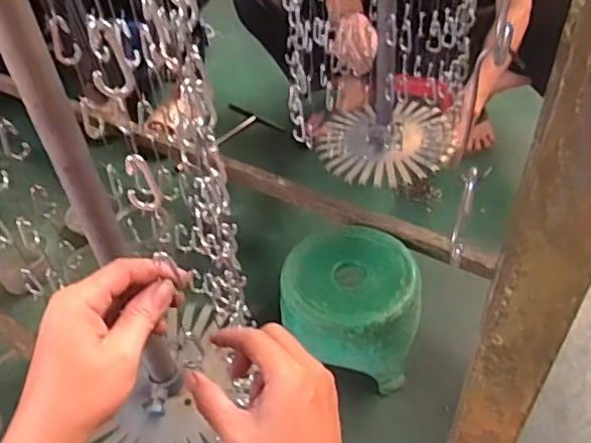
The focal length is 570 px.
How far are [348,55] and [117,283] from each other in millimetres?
698

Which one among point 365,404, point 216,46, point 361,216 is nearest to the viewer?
point 365,404

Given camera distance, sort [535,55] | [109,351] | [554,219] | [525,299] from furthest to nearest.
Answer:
[535,55]
[109,351]
[525,299]
[554,219]

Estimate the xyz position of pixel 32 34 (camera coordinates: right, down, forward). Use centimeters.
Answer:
(-14.7, -10.5, 31.7)

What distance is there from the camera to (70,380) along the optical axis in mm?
306

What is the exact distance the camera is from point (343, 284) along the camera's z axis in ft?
2.84

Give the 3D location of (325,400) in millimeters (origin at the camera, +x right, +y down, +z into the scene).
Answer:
(20, 116, 369)

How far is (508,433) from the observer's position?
0.857 feet

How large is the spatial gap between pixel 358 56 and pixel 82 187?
25.19 inches

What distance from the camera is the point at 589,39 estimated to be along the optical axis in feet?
0.45

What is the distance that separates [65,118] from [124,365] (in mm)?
158

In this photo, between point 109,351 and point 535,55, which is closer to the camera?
point 109,351

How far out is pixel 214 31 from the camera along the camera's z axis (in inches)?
73.43

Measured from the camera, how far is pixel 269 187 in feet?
3.40

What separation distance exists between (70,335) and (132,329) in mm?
36

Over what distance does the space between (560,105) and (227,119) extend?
4.568 feet

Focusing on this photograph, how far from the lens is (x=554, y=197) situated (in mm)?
171

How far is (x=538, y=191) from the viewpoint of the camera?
0.564 feet

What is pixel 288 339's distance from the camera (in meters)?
0.39

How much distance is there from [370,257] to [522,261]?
71.5 cm

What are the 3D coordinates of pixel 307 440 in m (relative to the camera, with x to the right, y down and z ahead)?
(0.008, 0.137, 0.354)

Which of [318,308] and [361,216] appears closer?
[318,308]

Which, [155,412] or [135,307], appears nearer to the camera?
[135,307]
